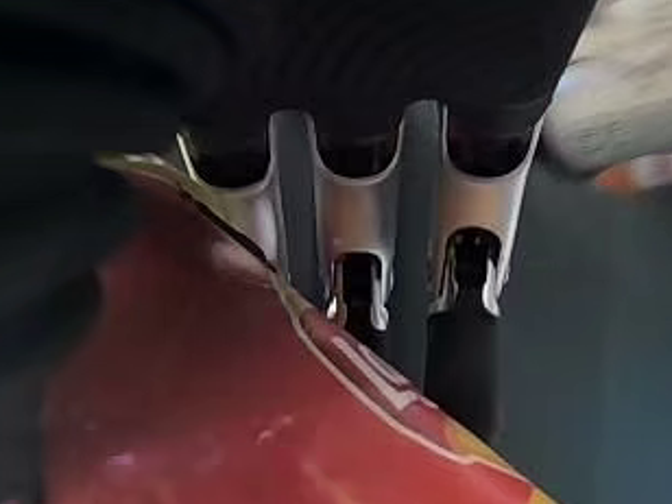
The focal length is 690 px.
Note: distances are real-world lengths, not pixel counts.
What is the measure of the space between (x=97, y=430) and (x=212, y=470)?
1.4 centimetres

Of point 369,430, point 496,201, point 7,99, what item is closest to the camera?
point 7,99

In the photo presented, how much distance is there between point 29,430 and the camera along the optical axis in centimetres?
6.7

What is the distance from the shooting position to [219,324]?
0.089m

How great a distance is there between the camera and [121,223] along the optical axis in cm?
6.7

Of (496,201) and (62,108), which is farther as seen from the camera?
(496,201)

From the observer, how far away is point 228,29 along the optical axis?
0.066 metres

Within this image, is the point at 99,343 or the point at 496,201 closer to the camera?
the point at 99,343

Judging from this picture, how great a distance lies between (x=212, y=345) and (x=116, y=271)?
1.6 centimetres

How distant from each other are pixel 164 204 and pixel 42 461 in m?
0.041

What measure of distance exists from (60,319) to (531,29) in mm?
56

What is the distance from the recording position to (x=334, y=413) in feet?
0.261

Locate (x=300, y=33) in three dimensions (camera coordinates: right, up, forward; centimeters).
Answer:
(-0.3, 2.0, 7.3)

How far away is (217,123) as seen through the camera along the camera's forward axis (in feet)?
0.301

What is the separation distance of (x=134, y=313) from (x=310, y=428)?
0.028 meters

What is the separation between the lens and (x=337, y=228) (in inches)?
5.46

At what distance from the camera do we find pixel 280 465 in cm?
7.5

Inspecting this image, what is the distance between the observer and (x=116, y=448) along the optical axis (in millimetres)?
77

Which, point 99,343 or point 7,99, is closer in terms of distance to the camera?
point 7,99

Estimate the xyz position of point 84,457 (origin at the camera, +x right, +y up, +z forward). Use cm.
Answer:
(-2.9, -2.3, 7.6)

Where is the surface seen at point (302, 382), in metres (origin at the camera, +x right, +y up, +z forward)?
(-0.004, -0.016, 0.083)

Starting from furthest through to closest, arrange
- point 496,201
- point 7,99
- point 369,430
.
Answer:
point 496,201 > point 369,430 > point 7,99
